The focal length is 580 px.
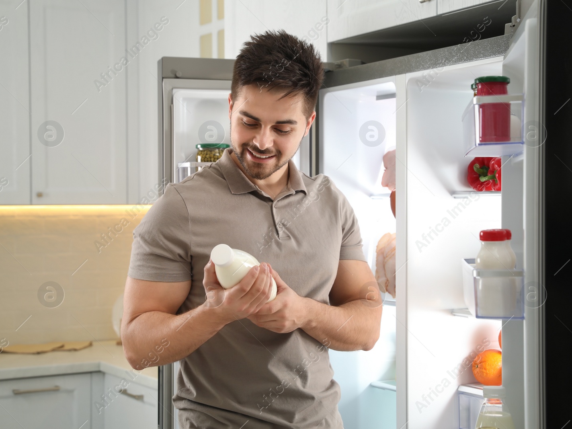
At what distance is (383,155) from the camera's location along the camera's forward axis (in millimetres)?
1790

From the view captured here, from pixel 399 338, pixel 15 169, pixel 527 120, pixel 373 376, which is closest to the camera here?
pixel 527 120

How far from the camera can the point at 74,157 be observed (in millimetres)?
2341

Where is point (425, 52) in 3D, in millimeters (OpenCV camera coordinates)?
(335, -389, 1394)

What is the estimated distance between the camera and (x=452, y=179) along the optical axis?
156cm

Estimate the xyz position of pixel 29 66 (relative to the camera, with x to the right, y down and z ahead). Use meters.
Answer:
(-1.01, -0.58, 2.29)

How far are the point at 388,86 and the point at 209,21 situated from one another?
2.86ft

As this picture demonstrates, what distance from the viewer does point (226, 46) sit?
203 centimetres

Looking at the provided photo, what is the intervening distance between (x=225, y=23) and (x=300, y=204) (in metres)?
1.15

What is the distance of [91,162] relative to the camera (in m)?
2.36

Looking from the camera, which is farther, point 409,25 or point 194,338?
point 409,25

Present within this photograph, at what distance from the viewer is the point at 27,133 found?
229 centimetres

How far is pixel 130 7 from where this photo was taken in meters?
2.47

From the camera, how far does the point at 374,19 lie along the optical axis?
61.3 inches

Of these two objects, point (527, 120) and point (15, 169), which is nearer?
point (527, 120)

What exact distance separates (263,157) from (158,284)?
29 centimetres

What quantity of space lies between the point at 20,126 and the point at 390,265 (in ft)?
5.12

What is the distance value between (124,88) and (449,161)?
1.44 metres

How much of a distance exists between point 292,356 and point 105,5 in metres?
1.96

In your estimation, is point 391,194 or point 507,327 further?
point 391,194

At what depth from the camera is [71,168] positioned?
234 cm

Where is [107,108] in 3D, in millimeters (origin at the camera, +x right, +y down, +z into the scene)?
(-727, -433, 2379)

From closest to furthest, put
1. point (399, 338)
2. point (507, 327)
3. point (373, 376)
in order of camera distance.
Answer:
point (507, 327)
point (399, 338)
point (373, 376)
